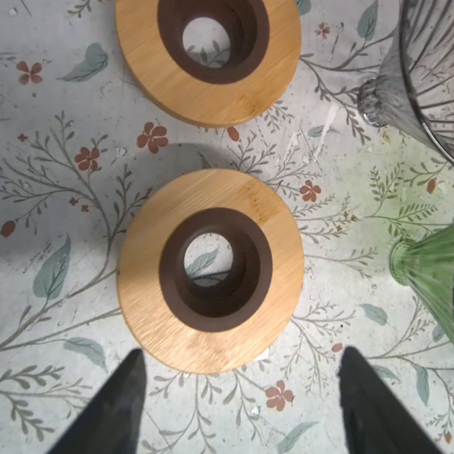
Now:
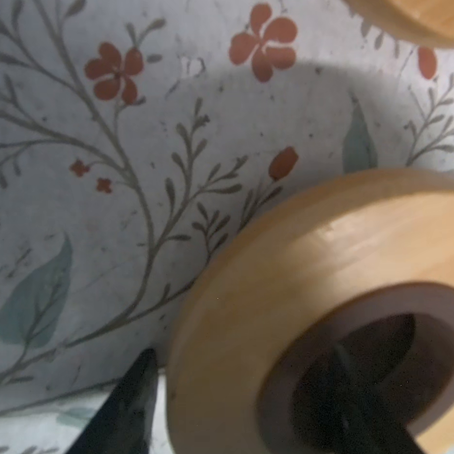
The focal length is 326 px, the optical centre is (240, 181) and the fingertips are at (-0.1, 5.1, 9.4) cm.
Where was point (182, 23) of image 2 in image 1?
[114, 135]
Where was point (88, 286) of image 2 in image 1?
[79, 261]
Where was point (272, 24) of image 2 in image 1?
[154, 129]
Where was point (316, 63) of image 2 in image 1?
[178, 142]
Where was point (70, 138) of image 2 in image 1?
[69, 188]
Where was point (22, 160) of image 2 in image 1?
[48, 200]
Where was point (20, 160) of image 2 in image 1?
[46, 200]
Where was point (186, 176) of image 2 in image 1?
[123, 200]
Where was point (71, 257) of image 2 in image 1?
[70, 246]
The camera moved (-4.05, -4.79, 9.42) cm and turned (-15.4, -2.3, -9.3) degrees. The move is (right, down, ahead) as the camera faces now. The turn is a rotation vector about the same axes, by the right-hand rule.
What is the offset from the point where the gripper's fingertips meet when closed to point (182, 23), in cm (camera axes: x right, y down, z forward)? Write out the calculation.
Match in image 1: (114, 135)
Lens distortion: small
Without the rotation = (114, 135) rotated by (15.4, 2.3, 9.3) degrees = (136, 21)
Shift in x = 136 - 182 = -46 px
Pixels from centre = 136 - 240 = -104 px
Depth = (focal length * move right - pixels from centre * move ahead) / shift = (326 * (-4.05) - (-104) * 9.42) / (-46) = (-1320.3 - (-979.68)) / (-46) = -340.62 / (-46) = 7.4 cm
Right of the camera: about -1.3 cm
Down from the camera: about -3.4 cm
Offset = (right, down, depth) - fingertips = (-1.3, -3.4, 7.4) - (-0.1, 5.1, 9.4) = (-1.2, -8.5, -2.0) cm
Would closing now pinch that exact spot? no
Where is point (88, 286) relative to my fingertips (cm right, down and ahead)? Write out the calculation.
Match in image 1: (79, 261)
Lens distortion: small
Without the rotation = (79, 261) rotated by (15.4, 2.3, 9.3) degrees = (94, 147)
Shift in y = 147 - 286 = -139 px
Pixels from centre = 147 - 181 = -34 px
Depth = (focal length * move down - pixels from centre * move ahead) / shift = (326 * (-4.79) - (-34) * 9.42) / (-139) = (-1561.54 - (-320.28)) / (-139) = -1241.26 / (-139) = 8.9 cm
Right of the camera: about -4.2 cm
Down from the camera: about 2.7 cm
Offset = (right, down, depth) - fingertips = (-4.2, 2.7, 8.9) - (-0.1, 5.1, 9.4) = (-4.1, -2.4, -0.5) cm
Would closing now pinch that exact spot? no
